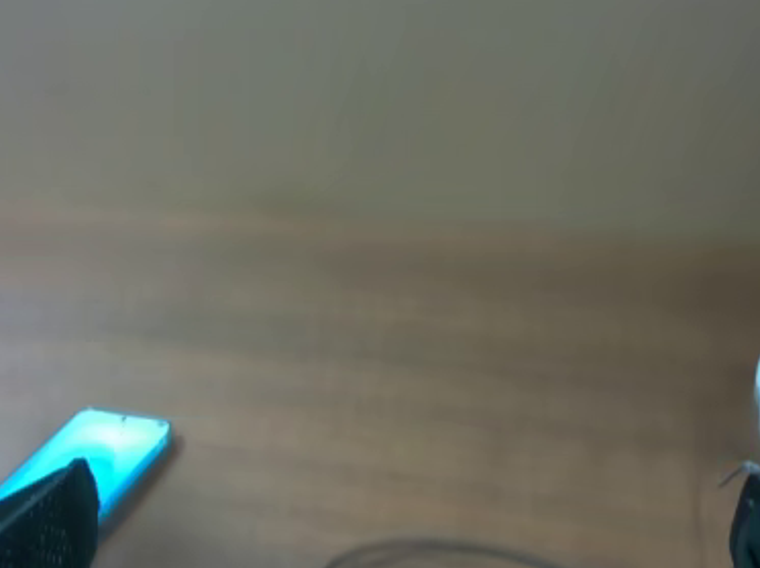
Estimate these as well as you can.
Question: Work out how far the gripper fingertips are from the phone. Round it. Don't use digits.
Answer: Thirty-four centimetres

